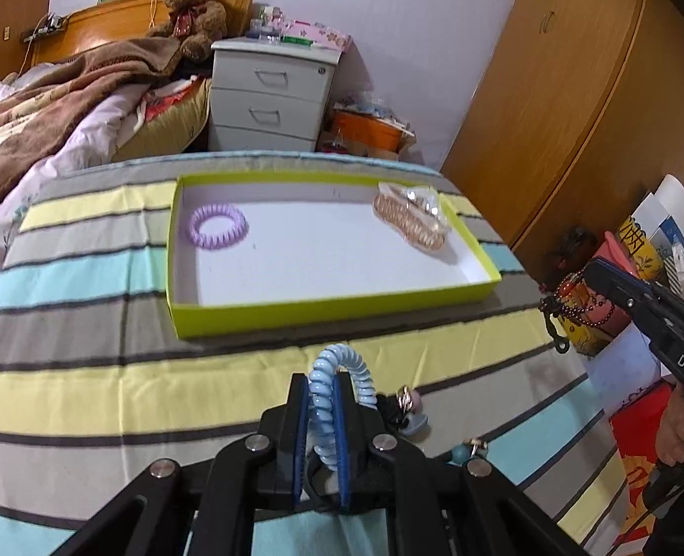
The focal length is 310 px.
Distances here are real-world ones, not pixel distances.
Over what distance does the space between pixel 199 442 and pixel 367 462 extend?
0.380 ft

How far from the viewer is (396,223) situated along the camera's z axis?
1.029 ft

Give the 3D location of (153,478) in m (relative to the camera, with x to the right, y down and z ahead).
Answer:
(-0.045, 0.048, 0.052)

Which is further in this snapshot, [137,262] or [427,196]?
[427,196]

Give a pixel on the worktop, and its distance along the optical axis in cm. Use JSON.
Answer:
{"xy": [72, 393], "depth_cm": 12.6}

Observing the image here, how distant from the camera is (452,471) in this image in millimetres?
67

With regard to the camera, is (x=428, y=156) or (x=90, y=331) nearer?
(x=90, y=331)

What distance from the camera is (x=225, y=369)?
0.572 feet

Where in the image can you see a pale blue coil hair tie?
(341, 368)

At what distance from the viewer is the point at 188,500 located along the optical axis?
54mm

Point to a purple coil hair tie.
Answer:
(218, 225)

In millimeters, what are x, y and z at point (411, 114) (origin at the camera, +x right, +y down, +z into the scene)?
(340, -779, 1291)

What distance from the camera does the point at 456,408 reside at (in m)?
0.20

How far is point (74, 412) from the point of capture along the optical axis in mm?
119

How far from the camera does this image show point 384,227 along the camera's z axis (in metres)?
0.32

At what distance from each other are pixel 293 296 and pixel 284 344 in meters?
0.04

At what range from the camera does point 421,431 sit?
182mm

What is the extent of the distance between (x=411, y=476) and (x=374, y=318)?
0.567 feet

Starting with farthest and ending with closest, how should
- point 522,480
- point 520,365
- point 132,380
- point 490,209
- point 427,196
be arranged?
point 490,209, point 427,196, point 520,365, point 522,480, point 132,380

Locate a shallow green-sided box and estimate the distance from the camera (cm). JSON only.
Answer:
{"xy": [328, 311], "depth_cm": 20.4}

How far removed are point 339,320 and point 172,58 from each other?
3.616ft
